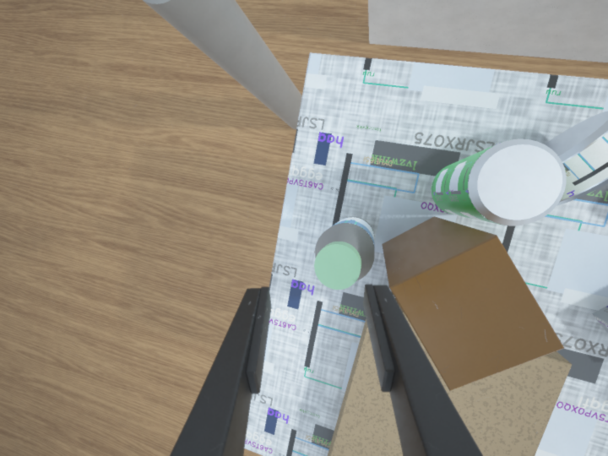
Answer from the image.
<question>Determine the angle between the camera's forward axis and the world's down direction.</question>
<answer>14°</answer>
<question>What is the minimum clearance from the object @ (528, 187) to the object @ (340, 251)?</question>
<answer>6.9 centimeters</answer>
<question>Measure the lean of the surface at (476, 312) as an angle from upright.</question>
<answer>90°</answer>
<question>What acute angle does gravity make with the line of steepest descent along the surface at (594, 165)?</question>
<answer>76°</answer>
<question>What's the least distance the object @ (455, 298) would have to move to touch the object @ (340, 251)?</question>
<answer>0.9 centimeters</answer>
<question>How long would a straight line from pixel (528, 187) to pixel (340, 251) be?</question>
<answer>11.8 centimeters</answer>
